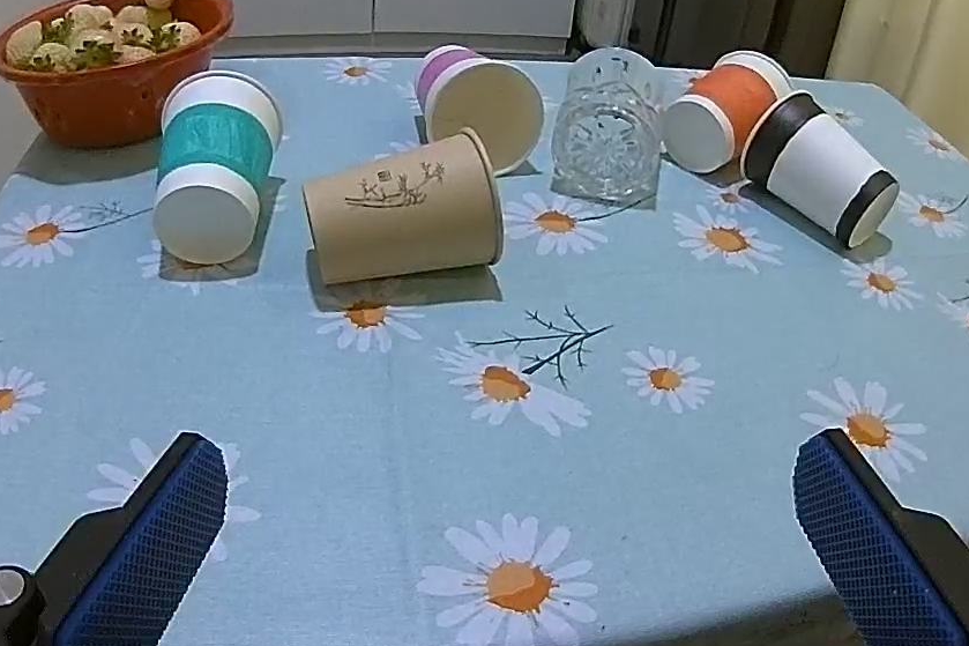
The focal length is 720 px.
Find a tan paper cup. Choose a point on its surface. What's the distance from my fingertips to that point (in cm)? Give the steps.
Where the fingertips would meet: at (513, 427), depth ≈ 13.1 cm
Tan paper cup: at (425, 206), depth ≈ 33.1 cm
Ahead = object depth - fingertip depth = 33.1 - 13.1 = 20.0 cm
Right of the fingertips ≈ -4.1 cm
Down from the fingertips ≈ -5.1 cm
Total distance = √(ahead² + right² + down²) = √(20.0² + (-4.1)² + (-5.1)²) = 21.0 cm
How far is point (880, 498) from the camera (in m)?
0.085
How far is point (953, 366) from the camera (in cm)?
34.6
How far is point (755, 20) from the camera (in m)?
1.297
